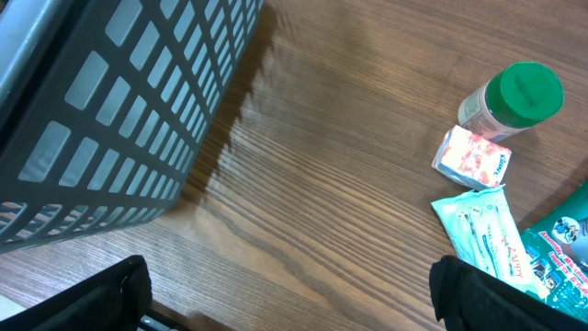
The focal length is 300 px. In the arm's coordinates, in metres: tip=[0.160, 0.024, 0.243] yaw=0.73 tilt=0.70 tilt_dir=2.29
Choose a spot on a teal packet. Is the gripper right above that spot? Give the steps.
Teal packet: pixel (474, 212)
Going straight down, the gripper lands at: (291, 248)
Gap right in the image ≈ 0.203 m
Gap up in the image ≈ 0.041 m
Image right, in the arm's axes = (cos(yaw), sin(yaw)) = (cos(0.73), sin(0.73)) = (0.745, 0.667)
Image up, in the arm's axes = (-sin(yaw), cos(yaw)) = (-0.667, 0.745)
Move = gap right × image right + gap up × image up = 0.203 × (0.745, 0.667) + 0.041 × (-0.667, 0.745) = (0.124, 0.166) m
New position = tip + move = (0.160, 0.024) + (0.124, 0.166) = (0.284, 0.190) m
Distance to move = √(0.124² + 0.166²) = 0.207 m
Lined up (within 0.02 m)? 0.207 ≥ 0.02, so no
